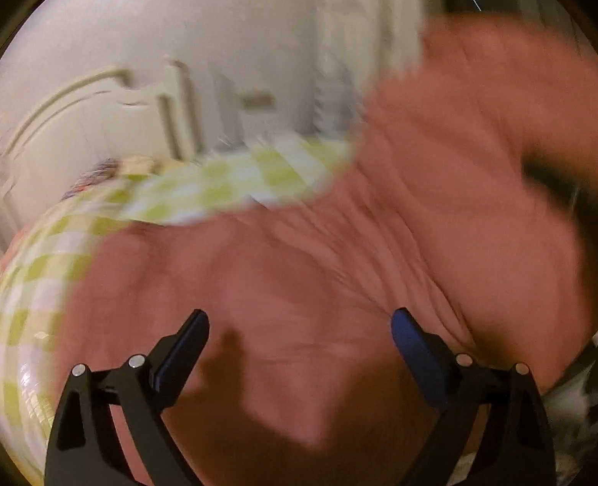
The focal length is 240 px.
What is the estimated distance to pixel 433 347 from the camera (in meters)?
0.078

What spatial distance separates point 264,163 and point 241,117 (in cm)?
78.5

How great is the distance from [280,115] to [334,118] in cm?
34.6

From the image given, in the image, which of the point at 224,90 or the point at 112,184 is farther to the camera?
the point at 224,90

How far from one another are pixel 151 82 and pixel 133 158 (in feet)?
1.326

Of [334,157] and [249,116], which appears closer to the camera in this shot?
[334,157]

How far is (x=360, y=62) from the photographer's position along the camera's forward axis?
2.463 feet

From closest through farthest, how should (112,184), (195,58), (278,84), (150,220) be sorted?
(150,220) < (112,184) < (195,58) < (278,84)

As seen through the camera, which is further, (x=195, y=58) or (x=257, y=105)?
(x=257, y=105)

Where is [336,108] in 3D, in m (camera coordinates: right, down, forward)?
(0.165, -0.591, 0.915)

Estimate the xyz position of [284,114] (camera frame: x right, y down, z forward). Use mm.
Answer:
(-79, -691, 1142)

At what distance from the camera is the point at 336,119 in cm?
94.3

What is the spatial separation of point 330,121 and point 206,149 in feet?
2.115

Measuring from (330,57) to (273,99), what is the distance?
1.300 ft

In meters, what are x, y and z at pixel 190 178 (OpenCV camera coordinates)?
(-0.243, -0.144, 0.479)

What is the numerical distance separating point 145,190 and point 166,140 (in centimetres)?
71.1

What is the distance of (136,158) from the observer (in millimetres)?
932

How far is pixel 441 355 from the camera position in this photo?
7.3 centimetres

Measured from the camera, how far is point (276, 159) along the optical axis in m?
0.514

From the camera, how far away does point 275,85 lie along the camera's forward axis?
1.033 metres

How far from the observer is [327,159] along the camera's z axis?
492 millimetres

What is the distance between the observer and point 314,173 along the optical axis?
1.432 ft

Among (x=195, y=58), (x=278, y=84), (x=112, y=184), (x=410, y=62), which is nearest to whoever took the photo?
(x=112, y=184)
